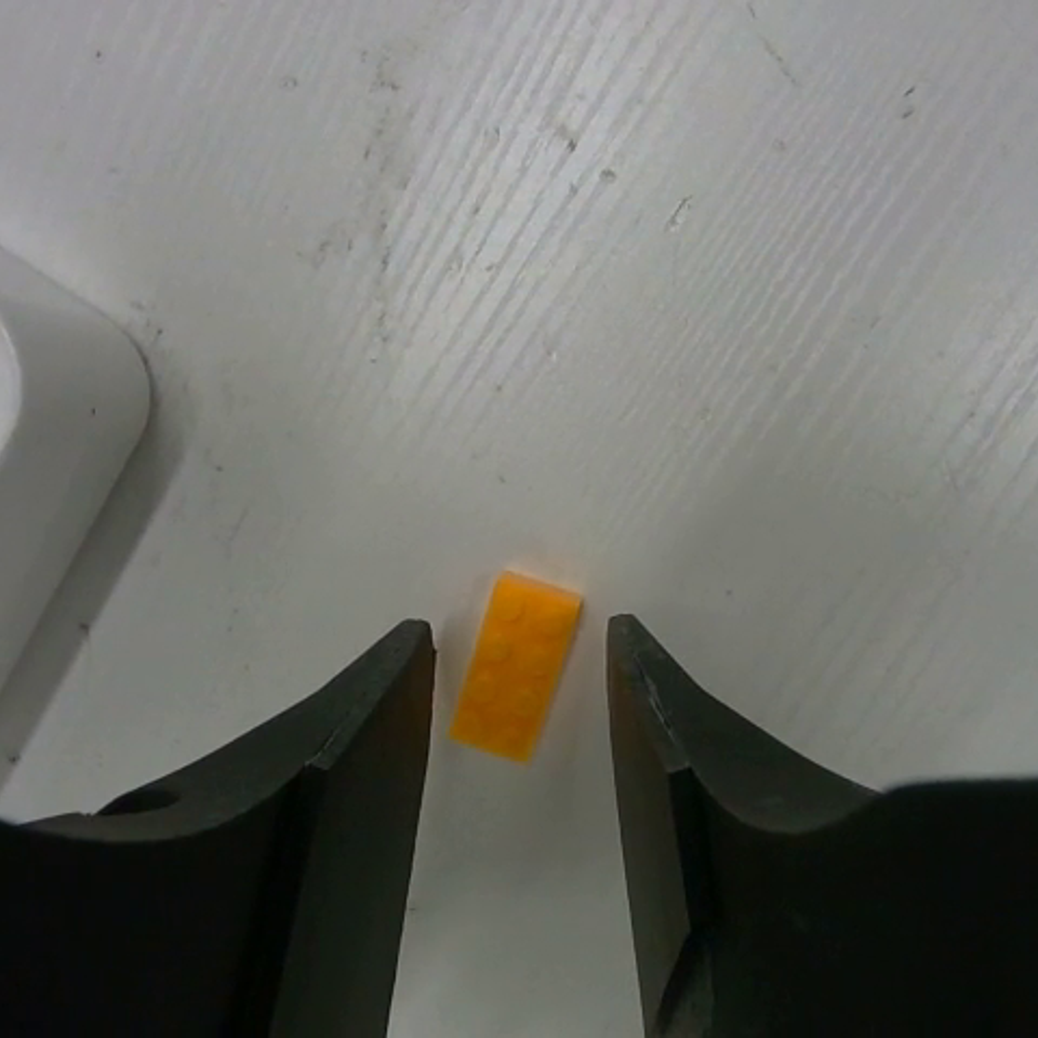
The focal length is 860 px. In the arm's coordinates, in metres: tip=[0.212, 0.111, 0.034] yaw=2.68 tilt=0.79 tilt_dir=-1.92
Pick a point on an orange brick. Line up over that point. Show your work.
Orange brick: pixel (533, 617)
Going straight down, the gripper lands at: (525, 627)
Gap right in the picture ≈ 0.001 m
Gap up in the picture ≈ 0.002 m
Picture right, in the arm's axes = (cos(yaw), sin(yaw)) = (cos(2.68), sin(2.68)) = (-0.895, 0.445)
Picture up, in the arm's axes = (-sin(yaw), cos(yaw)) = (-0.445, -0.895)
Move = gap right · picture right + gap up · picture up = 0.001 · (-0.895, 0.445) + 0.002 · (-0.445, -0.895) = (-0.002, -0.001) m
Goal = tip + move = (0.212, 0.111) + (-0.002, -0.001) = (0.210, 0.110) m
Length of the move = √((-0.002)² + (-0.001)²) = 0.002 m
Lined up before moving (within 0.02 m)? 0.002 < 0.02, so yes
